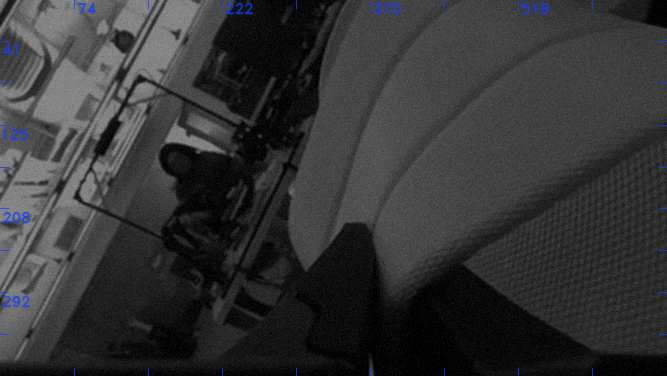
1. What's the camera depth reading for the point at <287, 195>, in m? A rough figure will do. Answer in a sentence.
From the lens, the point at <287, 195> is about 3.0 metres away.
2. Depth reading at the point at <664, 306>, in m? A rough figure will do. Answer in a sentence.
The depth of the point at <664, 306> is 0.1 metres.
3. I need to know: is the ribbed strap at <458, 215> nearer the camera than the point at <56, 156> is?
yep
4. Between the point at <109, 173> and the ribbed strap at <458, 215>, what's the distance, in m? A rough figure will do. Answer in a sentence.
Measured point to point, the point at <109, 173> and the ribbed strap at <458, 215> are 4.7 metres apart.
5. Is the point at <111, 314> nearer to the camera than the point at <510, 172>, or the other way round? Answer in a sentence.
Between the point at <510, 172> and the point at <111, 314>, the one more in the foreground is the point at <510, 172>.
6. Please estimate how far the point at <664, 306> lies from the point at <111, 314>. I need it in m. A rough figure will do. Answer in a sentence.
Taking depth into account, the point at <664, 306> and the point at <111, 314> are 5.3 metres apart.
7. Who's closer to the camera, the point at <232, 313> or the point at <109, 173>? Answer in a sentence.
Checking the point at <232, 313> against the point at <109, 173>, the one with less depth is the point at <232, 313>.
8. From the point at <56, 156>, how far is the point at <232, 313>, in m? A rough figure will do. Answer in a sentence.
Measured point to point, the point at <56, 156> and the point at <232, 313> are 2.7 metres apart.
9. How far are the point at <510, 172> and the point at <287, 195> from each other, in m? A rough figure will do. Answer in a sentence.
A string stretched from the point at <510, 172> to the point at <287, 195> would measure 2.9 metres.
